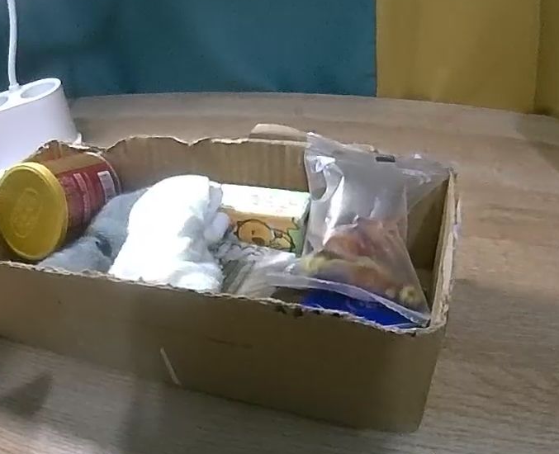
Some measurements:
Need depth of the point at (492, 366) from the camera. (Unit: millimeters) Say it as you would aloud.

two hundred twenty-five millimetres

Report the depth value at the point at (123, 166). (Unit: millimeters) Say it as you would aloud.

three hundred nine millimetres

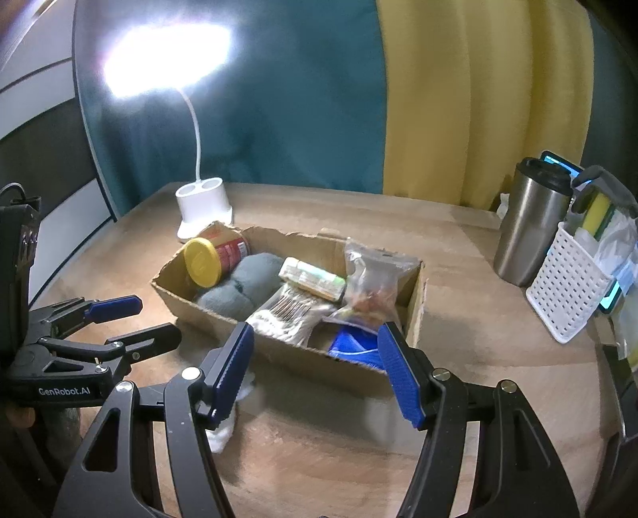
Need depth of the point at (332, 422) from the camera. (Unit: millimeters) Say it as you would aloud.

one hundred seventy-two millimetres

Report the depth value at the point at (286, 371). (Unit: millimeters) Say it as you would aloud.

two hundred eight millimetres

